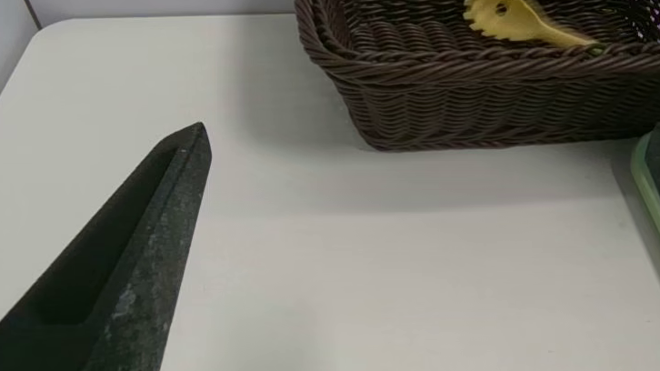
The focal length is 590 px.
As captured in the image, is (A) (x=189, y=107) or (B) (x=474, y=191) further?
(A) (x=189, y=107)

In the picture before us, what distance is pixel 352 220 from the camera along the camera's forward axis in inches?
13.90

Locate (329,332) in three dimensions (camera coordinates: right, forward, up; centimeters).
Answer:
(0.0, 30.9, -7.6)

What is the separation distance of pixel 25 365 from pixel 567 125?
35.4 cm

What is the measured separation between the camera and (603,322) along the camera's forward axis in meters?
0.302

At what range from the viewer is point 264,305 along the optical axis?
320mm

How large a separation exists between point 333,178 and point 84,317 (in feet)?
0.986

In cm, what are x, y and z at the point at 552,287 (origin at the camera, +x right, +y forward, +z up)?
(12.3, 31.7, -5.6)

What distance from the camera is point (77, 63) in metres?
0.462

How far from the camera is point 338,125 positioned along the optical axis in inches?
15.90

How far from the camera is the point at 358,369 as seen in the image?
0.295m

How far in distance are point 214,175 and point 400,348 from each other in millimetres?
163

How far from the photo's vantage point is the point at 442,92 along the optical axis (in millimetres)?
316

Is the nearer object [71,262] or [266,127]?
[71,262]

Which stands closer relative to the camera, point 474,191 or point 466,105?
point 466,105

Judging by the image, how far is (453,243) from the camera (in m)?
0.339

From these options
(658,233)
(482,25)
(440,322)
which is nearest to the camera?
(440,322)

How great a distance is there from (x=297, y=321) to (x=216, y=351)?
0.043 meters

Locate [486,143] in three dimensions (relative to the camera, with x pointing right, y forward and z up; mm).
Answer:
(104, 378, 28)

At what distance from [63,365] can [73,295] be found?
0.012 m

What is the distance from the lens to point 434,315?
31.1cm

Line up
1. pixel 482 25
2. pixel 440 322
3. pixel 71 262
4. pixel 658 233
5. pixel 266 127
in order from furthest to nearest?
1. pixel 482 25
2. pixel 266 127
3. pixel 658 233
4. pixel 440 322
5. pixel 71 262

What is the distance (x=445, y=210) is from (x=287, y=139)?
11.8cm
